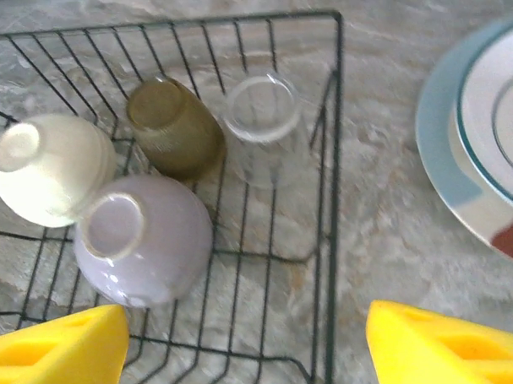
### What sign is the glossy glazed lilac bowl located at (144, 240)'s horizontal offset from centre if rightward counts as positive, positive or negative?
Negative.

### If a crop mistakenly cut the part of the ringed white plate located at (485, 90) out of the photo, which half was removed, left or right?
Right.

